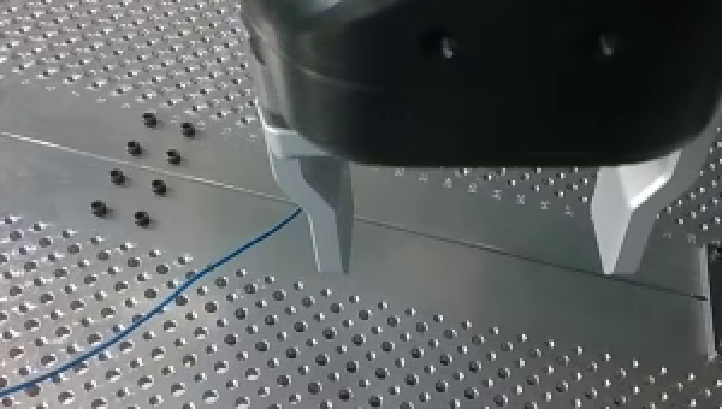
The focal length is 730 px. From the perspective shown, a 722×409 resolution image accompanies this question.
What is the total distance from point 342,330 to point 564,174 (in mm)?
237

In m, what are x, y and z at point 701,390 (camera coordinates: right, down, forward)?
(0.235, 0.129, 0.485)

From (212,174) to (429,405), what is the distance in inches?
9.35

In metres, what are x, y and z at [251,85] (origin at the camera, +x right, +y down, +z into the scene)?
(-0.091, -0.099, 0.624)

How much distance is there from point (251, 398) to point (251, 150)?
20.4 centimetres

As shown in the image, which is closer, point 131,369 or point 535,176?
point 131,369

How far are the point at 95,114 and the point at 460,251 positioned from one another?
0.984 ft

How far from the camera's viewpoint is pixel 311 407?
454 mm

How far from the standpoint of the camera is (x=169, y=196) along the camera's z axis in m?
0.544

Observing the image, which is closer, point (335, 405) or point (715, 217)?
point (335, 405)

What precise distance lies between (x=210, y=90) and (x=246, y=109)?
1.39 inches

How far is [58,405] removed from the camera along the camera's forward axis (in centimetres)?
44.5

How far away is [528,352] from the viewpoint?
0.490m

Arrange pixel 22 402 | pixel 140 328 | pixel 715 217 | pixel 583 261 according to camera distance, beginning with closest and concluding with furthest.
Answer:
pixel 22 402, pixel 140 328, pixel 583 261, pixel 715 217

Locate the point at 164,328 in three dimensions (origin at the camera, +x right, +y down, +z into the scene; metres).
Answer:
(-0.126, 0.080, 0.483)

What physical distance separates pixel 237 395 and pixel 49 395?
0.108 meters

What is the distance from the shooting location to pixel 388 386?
46.7 cm

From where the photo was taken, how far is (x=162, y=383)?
45.7 centimetres

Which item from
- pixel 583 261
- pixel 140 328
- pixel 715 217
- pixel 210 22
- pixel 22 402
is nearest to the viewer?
pixel 22 402

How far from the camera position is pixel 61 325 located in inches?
18.72

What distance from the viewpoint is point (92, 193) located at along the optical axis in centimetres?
53.9

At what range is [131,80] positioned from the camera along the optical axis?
0.612 metres

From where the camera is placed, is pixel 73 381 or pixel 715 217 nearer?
pixel 73 381
